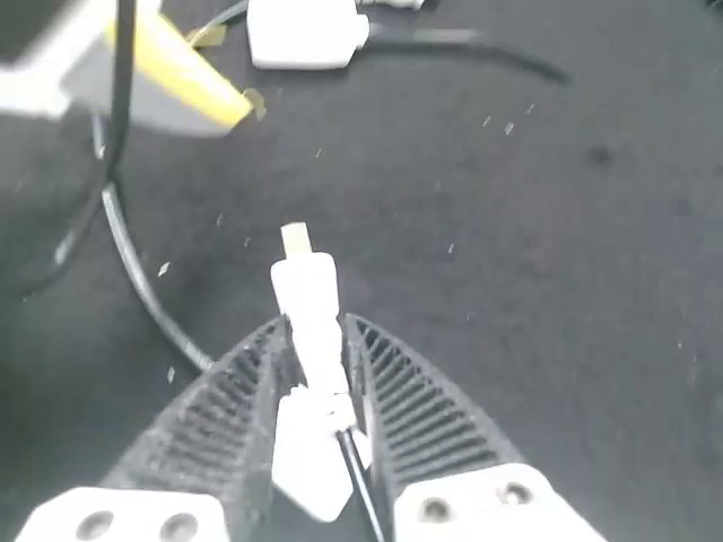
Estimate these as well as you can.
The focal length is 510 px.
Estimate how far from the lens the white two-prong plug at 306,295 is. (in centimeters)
About 12.6 cm.
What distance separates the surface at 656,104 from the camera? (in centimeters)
About 30.8 cm.
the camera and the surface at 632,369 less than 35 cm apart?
Yes.
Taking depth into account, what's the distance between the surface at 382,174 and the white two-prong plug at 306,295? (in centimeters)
About 13.1 cm.
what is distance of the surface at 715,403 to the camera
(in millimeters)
About 255 mm.
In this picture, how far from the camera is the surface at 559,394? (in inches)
About 9.2 in.
